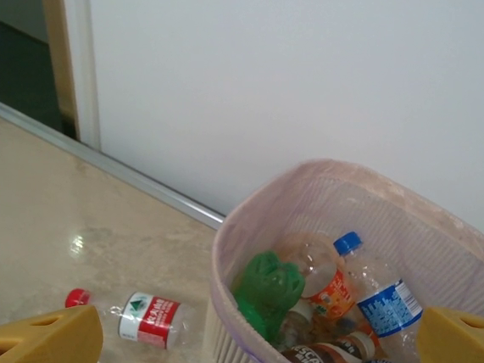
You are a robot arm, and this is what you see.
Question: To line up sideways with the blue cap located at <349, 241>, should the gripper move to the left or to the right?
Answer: Right

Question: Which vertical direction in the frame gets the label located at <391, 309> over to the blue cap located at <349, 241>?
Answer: Up

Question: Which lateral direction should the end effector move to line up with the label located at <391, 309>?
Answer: Right

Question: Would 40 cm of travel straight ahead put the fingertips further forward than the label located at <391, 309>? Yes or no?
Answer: Yes

